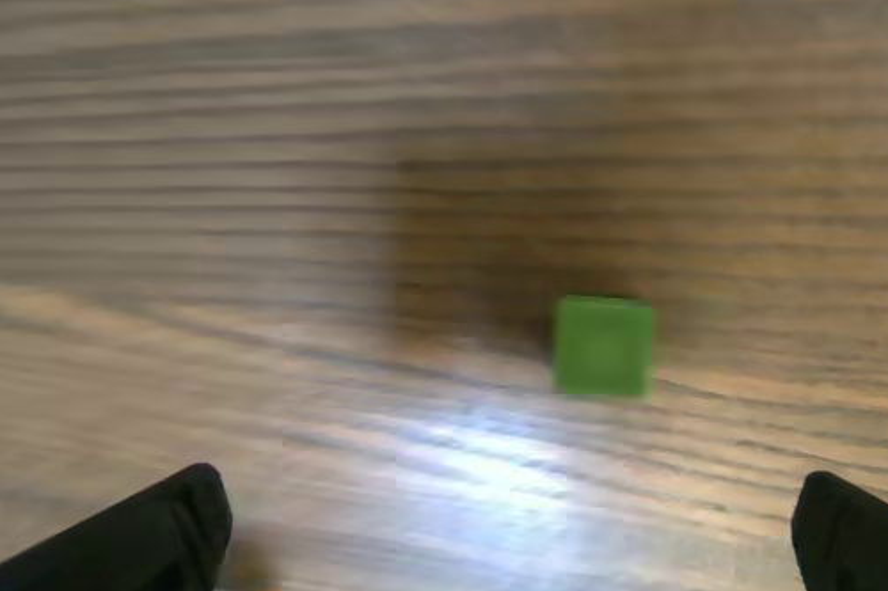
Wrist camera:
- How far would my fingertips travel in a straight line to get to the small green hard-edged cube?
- About 7.9 centimetres straight-line.
